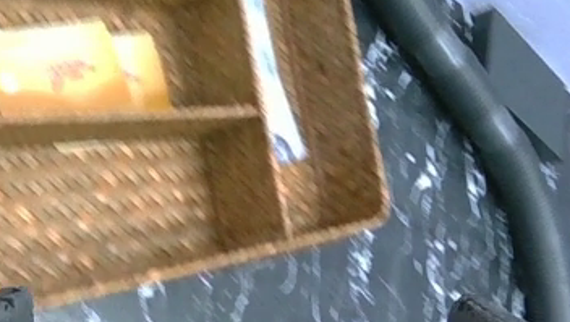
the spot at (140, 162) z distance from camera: 42.3 centimeters
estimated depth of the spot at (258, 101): 41.7 centimeters
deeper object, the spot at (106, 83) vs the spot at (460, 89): The spot at (460, 89)
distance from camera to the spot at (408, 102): 63.9 centimeters
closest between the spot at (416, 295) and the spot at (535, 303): The spot at (416, 295)
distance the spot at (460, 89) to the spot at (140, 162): 33.7 centimeters
